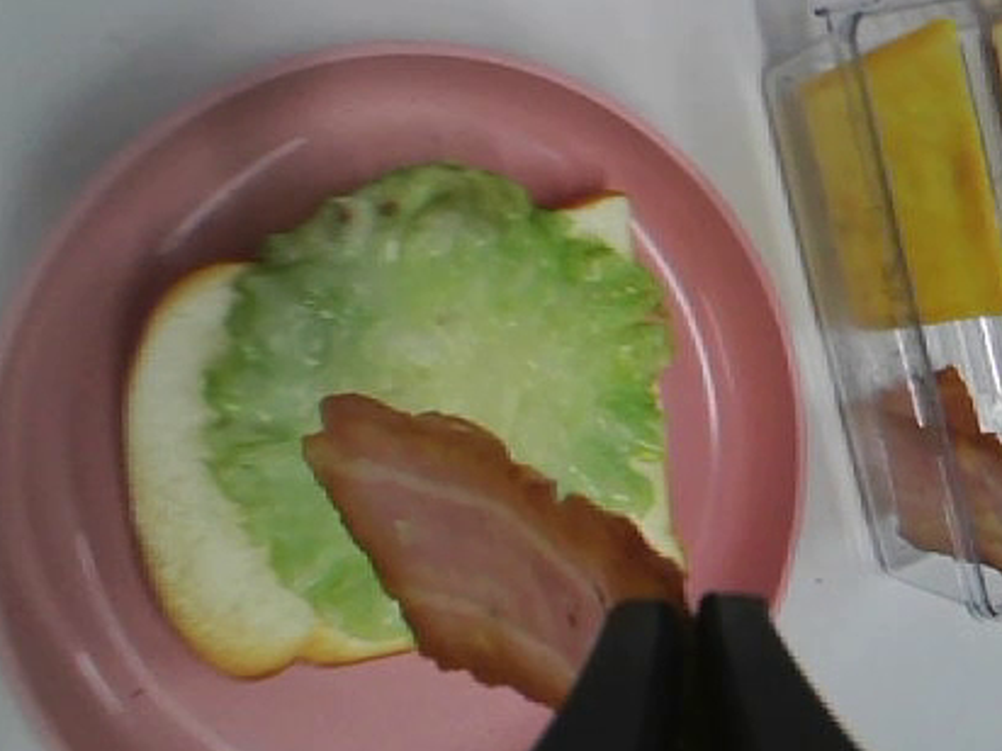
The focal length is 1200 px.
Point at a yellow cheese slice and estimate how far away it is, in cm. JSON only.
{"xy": [918, 88], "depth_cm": 32.4}
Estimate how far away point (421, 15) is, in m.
0.323
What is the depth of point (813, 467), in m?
0.388
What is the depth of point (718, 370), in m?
0.355
